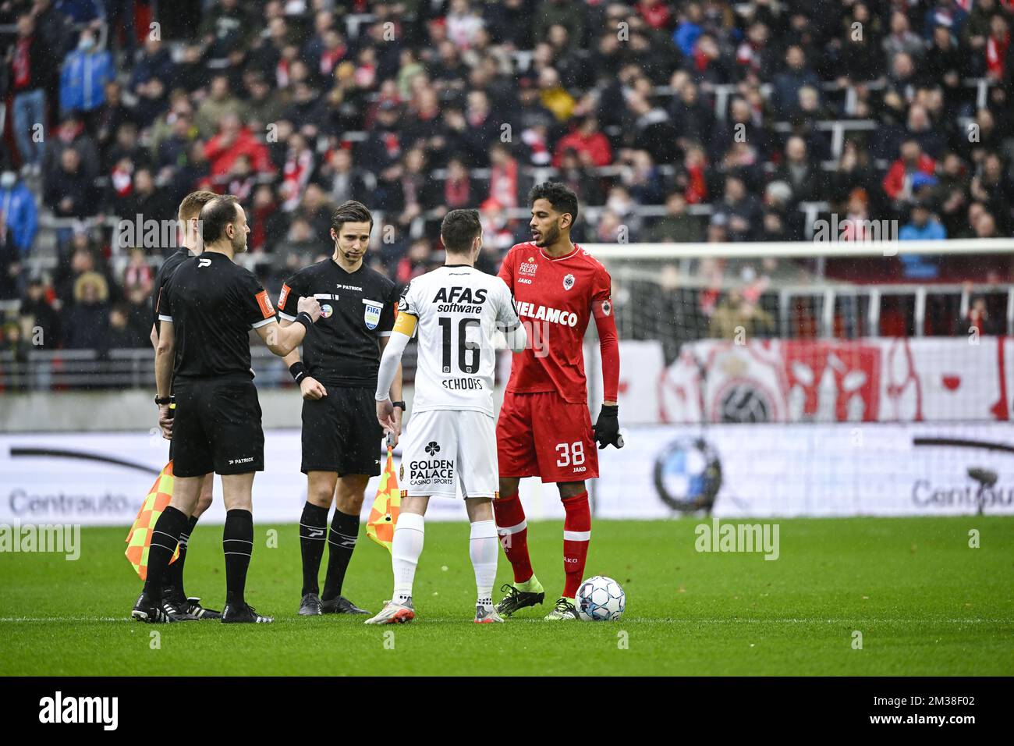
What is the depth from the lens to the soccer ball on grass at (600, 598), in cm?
707.4
